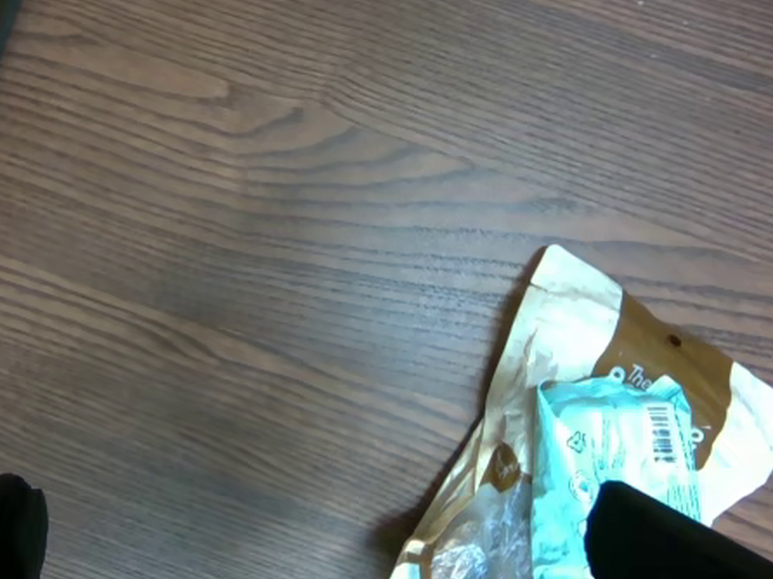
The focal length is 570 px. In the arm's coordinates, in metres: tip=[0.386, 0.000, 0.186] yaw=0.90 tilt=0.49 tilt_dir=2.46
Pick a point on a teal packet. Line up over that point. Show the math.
Teal packet: at (612, 432)
Going straight down, the gripper lands at: (302, 387)
Error right in the image ≈ 0.132 m
Error up in the image ≈ -0.013 m
Image right, in the arm's axes = (cos(yaw), sin(yaw)) = (cos(0.90), sin(0.90)) = (0.622, 0.783)
Image up, in the arm's axes = (-sin(yaw), cos(yaw)) = (-0.783, 0.622)
Move = error right × image right + error up × image up = 0.132 × (0.622, 0.783) + (-0.013) × (-0.783, 0.622) = (0.092, 0.095) m
Goal = tip + move = (0.386, 0.000) + (0.092, 0.095) = (0.478, 0.095) m
Length of the move = √(0.092² + 0.095²) = 0.132 m
Lined up before the move (within 0.02 m)? 0.132 ≥ 0.02, so no
